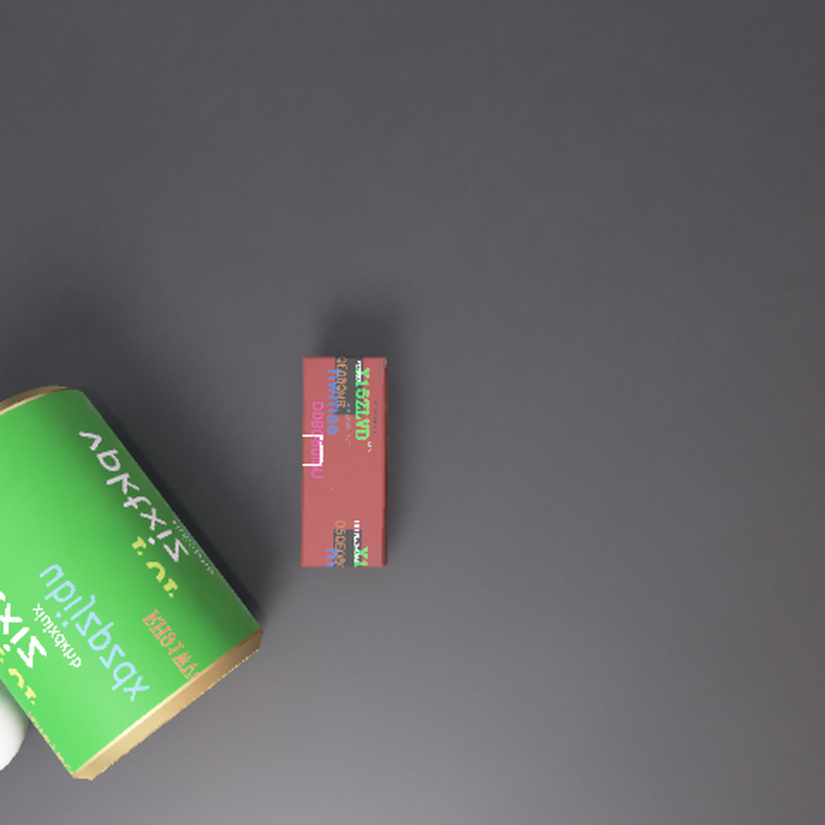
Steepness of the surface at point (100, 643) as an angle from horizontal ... 6°
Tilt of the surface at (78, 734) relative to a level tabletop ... 31°
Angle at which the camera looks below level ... 84°
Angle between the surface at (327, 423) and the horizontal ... 0°
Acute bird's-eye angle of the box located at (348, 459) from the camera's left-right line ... 90°
